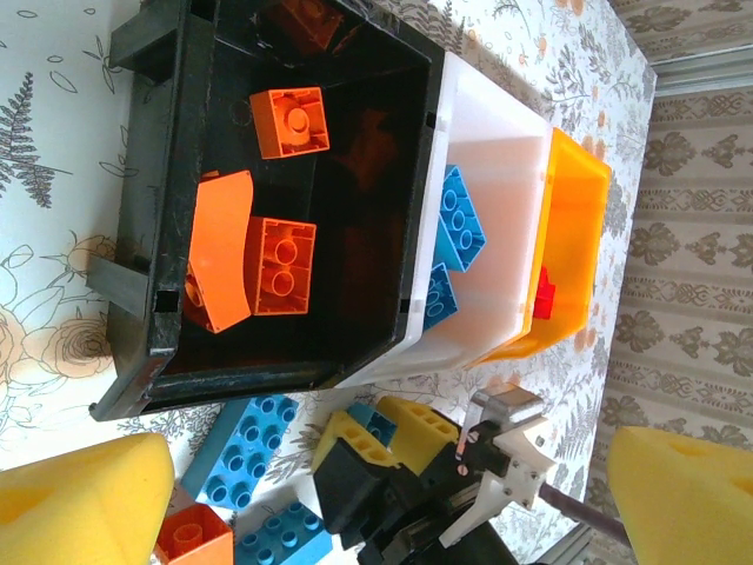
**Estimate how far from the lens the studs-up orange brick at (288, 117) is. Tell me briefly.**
Somewhere near 22.8 cm.

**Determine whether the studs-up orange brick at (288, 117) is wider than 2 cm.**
yep

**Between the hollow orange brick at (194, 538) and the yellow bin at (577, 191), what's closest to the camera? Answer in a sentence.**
The hollow orange brick is closest.

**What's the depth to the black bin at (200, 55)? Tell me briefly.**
13.7 cm from the camera.

